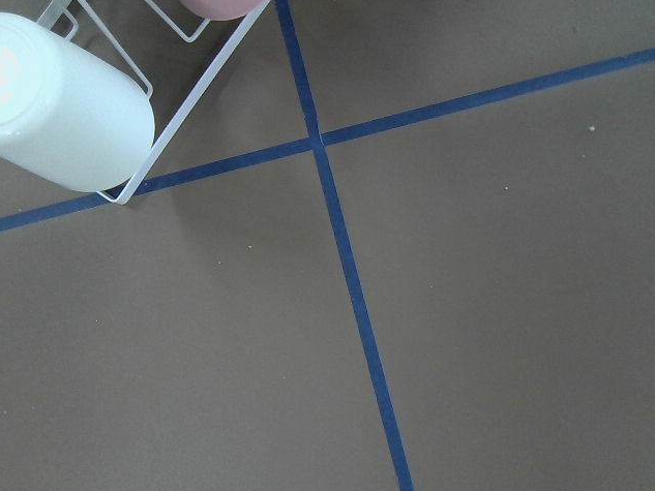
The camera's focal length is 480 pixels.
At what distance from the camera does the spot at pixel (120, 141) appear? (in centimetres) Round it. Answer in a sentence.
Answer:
The camera is separated from the spot at pixel (120, 141) by 25 centimetres.
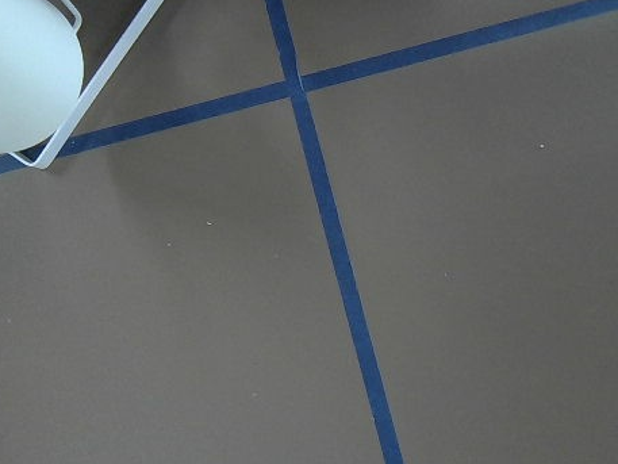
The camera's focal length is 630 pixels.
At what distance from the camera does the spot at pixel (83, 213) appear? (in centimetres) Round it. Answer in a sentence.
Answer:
The camera is separated from the spot at pixel (83, 213) by 36 centimetres.
